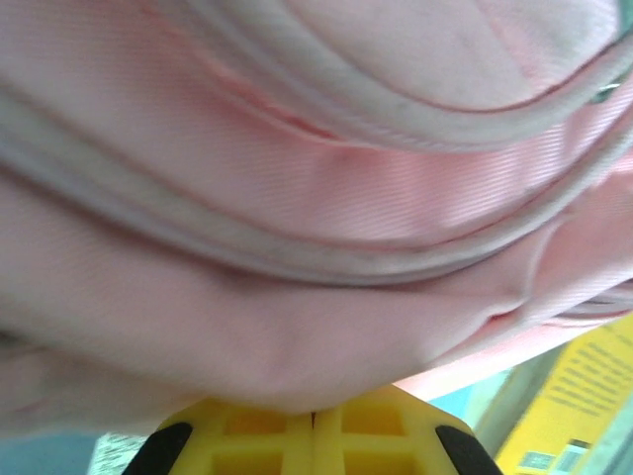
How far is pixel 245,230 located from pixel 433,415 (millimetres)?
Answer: Approx. 47 mm
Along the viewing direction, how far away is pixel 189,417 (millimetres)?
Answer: Approx. 66 mm
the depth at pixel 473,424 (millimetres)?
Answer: Approx. 254 mm
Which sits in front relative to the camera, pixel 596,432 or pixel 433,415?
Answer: Pixel 433,415
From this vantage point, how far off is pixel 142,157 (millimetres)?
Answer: Approx. 65 mm
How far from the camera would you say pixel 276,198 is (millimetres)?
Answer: Approx. 75 mm
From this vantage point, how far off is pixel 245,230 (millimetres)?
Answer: Approx. 74 mm
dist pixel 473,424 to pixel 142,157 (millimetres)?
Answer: Approx. 269 mm
